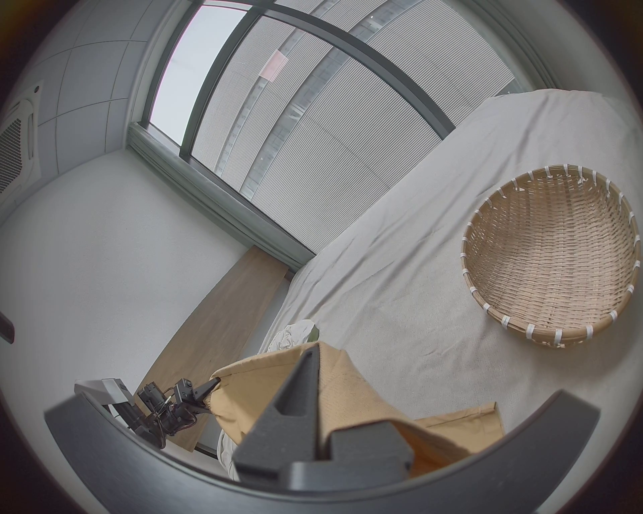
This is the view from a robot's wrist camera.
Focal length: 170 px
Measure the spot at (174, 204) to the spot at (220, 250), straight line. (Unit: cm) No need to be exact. 65
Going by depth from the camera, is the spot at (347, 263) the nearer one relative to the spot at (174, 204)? yes
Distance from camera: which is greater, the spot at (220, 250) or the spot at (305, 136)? spot at (220, 250)
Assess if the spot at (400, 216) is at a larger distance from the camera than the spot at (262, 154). no
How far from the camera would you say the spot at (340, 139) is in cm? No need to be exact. 102
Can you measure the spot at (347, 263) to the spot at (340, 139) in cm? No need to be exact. 85
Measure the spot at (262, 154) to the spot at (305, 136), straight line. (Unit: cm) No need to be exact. 37
